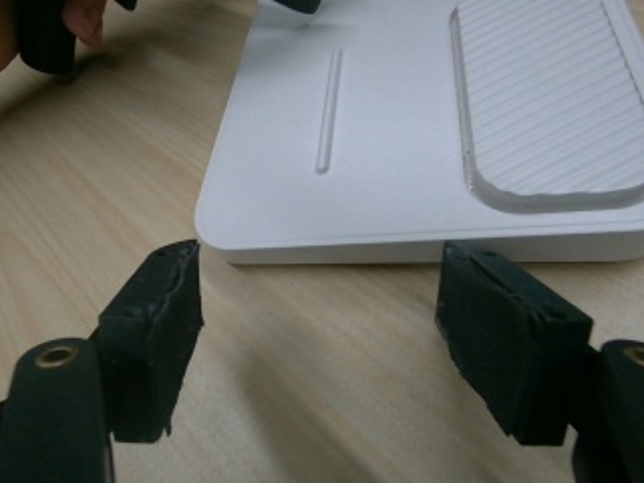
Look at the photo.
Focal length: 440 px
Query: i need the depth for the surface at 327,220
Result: 4.7 in
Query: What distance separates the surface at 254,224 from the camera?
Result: 4.9 in
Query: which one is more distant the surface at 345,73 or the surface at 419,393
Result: The surface at 345,73
